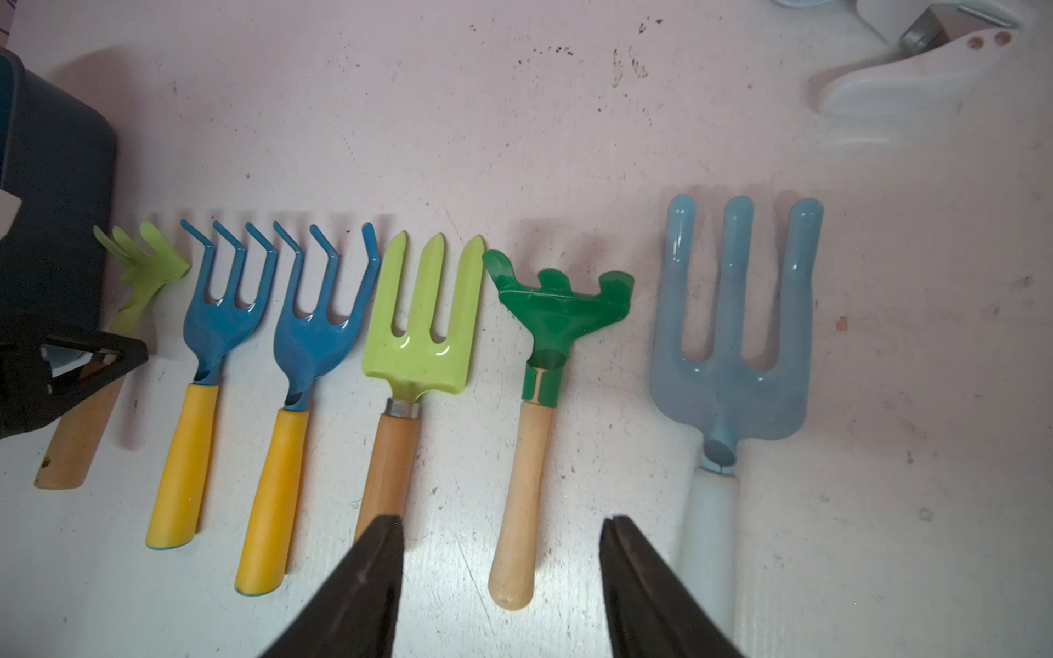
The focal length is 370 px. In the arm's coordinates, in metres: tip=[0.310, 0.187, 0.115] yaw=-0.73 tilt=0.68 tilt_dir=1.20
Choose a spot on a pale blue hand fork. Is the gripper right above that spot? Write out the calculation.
Pale blue hand fork: at (740, 403)
Spot straight below the gripper: (568, 466)
Error right in the picture: about 0.080 m
Error up in the picture: about 0.031 m
Picture right, in the arm's axes = (cos(yaw), sin(yaw)) = (cos(-0.73), sin(-0.73)) = (0.745, -0.667)
Picture up, in the arm's axes = (-sin(yaw), cos(yaw)) = (0.667, 0.745)
Move = error right * picture right + error up * picture up = 0.080 * (0.745, -0.667) + 0.031 * (0.667, 0.745) = (0.080, -0.030) m
Goal = tip + move = (0.310, 0.187) + (0.080, -0.030) = (0.390, 0.157) m
Length of the move = sqrt(0.080^2 + (-0.030)^2) = 0.085 m
Lined up (within 0.02 m)? 0.085 >= 0.02, so no
